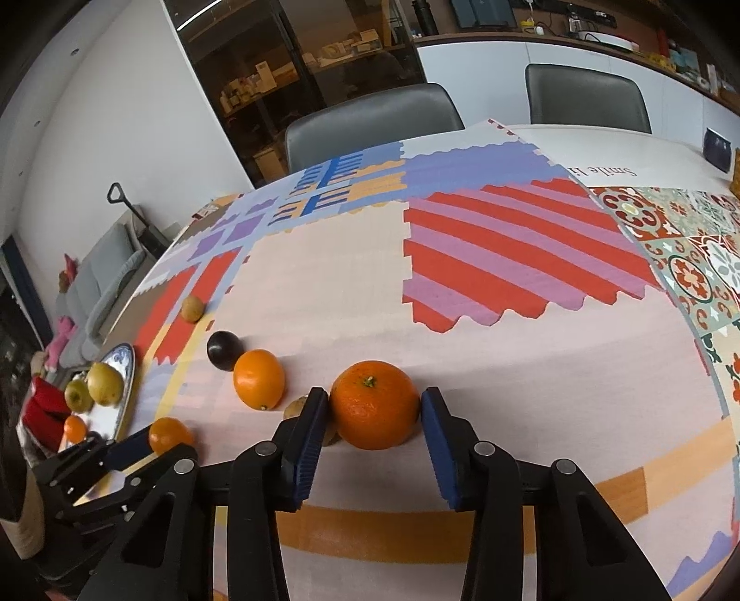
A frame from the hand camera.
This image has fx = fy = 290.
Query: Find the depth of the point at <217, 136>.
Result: In this image, the depth of the point at <217, 136> is roughly 115 centimeters.
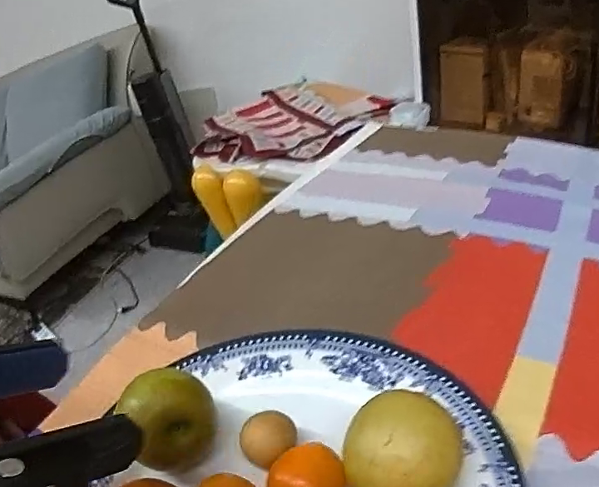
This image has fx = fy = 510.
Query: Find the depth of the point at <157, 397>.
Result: In this image, the depth of the point at <157, 397> is roughly 21 centimeters.
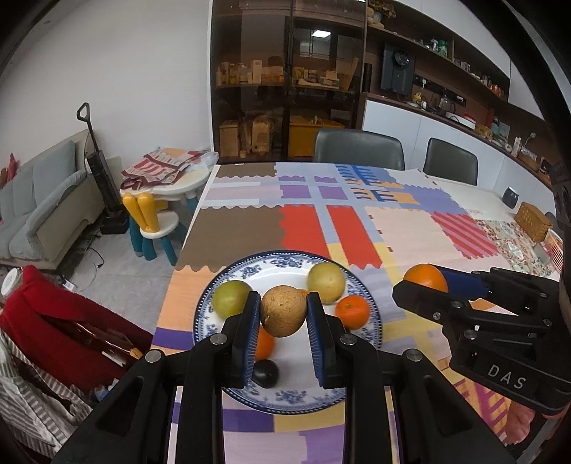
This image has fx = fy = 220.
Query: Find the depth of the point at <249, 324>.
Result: In this image, the depth of the point at <249, 324> is roughly 9 centimeters.
